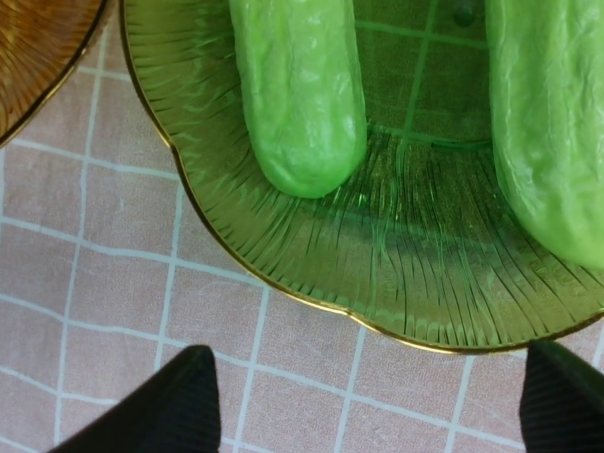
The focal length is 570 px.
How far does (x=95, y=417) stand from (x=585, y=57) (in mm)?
272

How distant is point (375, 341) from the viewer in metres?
0.259

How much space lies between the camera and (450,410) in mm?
254

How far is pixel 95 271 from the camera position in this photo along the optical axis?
0.287 meters

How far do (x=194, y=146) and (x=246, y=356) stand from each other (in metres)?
0.104

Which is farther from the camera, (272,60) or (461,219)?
(461,219)

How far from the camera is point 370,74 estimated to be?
24.4cm

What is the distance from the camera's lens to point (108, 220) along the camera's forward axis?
28.2 centimetres

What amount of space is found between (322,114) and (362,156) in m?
0.029

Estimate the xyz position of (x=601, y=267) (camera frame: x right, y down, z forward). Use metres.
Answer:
(0.111, 0.015, 0.204)

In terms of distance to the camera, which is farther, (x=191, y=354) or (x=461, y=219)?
(x=461, y=219)

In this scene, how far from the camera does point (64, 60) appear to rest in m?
0.253

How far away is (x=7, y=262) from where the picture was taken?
298 millimetres

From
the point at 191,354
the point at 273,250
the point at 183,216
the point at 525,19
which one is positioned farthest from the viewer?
the point at 183,216

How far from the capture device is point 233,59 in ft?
0.800

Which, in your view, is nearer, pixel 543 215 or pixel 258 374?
pixel 543 215

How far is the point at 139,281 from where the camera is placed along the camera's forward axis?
283 mm

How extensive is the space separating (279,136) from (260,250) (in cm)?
4.9

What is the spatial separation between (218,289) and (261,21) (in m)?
0.126

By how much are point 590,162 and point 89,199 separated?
8.67 inches

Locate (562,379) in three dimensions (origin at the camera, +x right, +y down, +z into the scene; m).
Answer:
(0.044, 0.026, 0.093)

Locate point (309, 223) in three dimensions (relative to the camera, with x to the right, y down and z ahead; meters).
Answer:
(0.003, -0.001, 0.247)

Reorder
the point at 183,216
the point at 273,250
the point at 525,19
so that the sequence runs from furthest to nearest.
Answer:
the point at 183,216 → the point at 273,250 → the point at 525,19
